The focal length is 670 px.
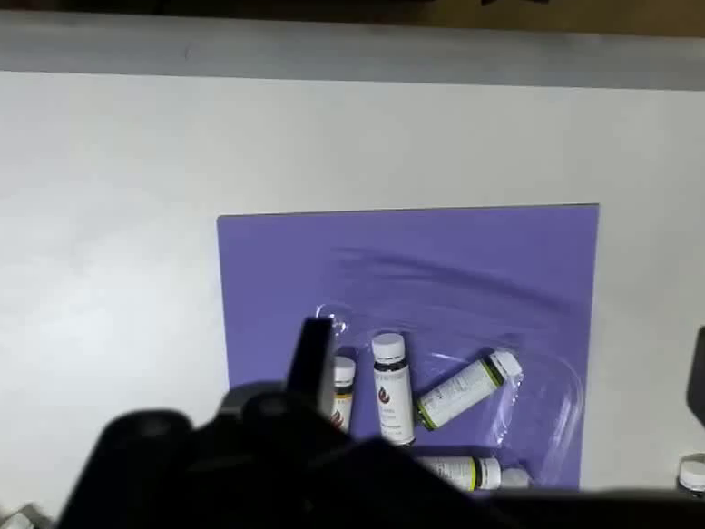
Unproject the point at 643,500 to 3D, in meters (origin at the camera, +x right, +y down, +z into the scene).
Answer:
(0.042, 0.034, 0.094)

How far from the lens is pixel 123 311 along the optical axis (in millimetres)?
449

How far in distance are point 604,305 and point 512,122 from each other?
15.1 centimetres

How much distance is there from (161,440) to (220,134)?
34.2 cm

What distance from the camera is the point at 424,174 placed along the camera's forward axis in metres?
0.441

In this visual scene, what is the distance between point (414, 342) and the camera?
467mm

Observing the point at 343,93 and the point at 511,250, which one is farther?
the point at 511,250

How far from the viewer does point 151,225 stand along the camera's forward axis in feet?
1.431

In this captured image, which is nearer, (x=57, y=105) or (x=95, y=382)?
(x=57, y=105)

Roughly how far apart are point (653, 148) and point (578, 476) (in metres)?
0.253

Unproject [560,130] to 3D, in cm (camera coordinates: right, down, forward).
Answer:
(14.0, -9.1, 44.2)

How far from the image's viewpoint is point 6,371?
17.86 inches

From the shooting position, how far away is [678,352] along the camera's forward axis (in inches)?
19.20

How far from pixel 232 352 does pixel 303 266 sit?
7.7 cm

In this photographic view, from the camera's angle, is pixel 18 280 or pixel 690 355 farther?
pixel 690 355

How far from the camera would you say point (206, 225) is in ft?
1.438

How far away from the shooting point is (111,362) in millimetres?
457

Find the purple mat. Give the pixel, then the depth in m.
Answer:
[407,231], 0.449 m
